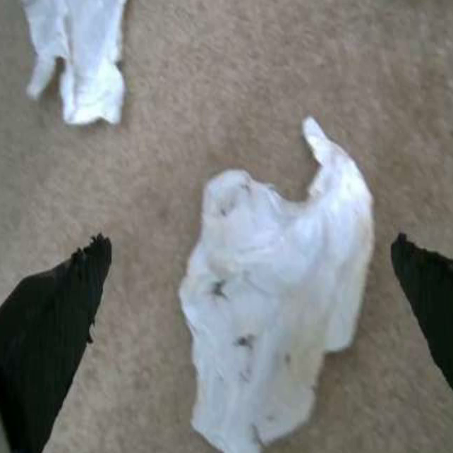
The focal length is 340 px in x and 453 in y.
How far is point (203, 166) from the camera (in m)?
0.202
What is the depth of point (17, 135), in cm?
24.4
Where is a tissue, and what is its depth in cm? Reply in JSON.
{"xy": [272, 288], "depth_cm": 17.2}
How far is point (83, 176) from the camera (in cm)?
22.5
